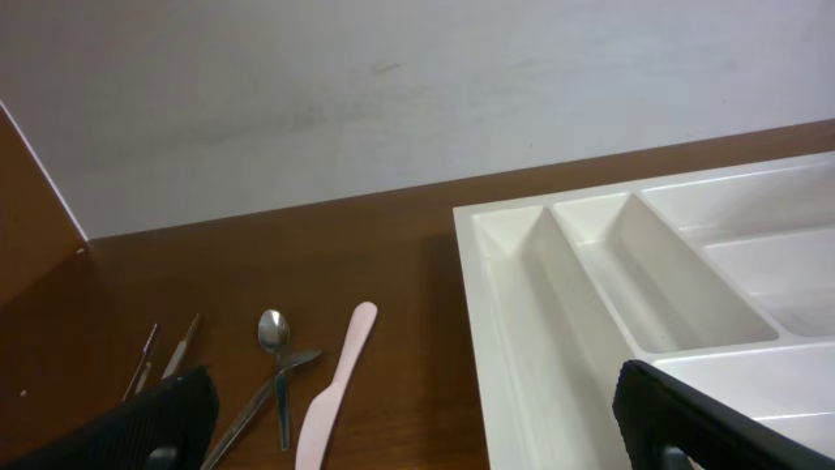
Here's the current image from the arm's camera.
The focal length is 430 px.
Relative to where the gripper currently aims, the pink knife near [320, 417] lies 7.1 centimetres to the left and 17.6 centimetres down.
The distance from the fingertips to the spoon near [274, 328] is 30.5 centimetres.
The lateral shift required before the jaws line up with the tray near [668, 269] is 20.2 centimetres to the right.
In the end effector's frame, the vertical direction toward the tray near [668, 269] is down.
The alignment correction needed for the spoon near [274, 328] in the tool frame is 12.6 centimetres to the left and 16.2 centimetres down.
